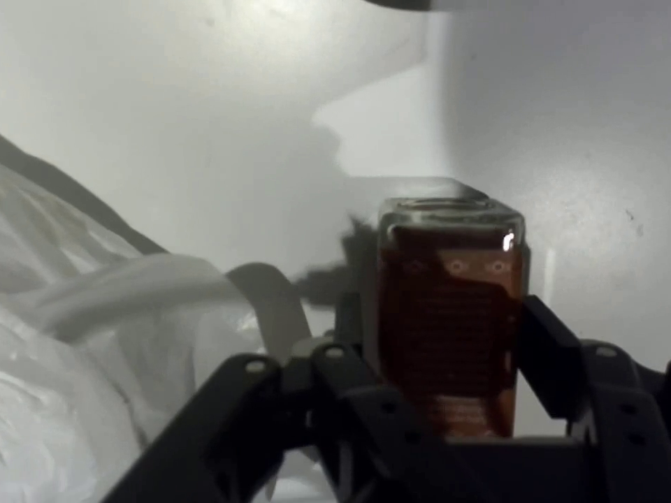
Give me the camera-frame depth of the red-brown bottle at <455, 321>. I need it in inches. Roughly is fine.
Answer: 6 in.
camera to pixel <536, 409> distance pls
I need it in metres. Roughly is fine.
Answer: 0.21 m.
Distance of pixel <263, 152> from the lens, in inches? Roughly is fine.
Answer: 7 in.
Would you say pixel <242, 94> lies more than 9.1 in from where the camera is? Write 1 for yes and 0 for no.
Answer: 0
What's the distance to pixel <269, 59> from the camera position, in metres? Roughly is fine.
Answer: 0.18 m.
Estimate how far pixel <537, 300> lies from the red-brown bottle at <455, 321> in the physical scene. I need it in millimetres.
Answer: 25 mm.
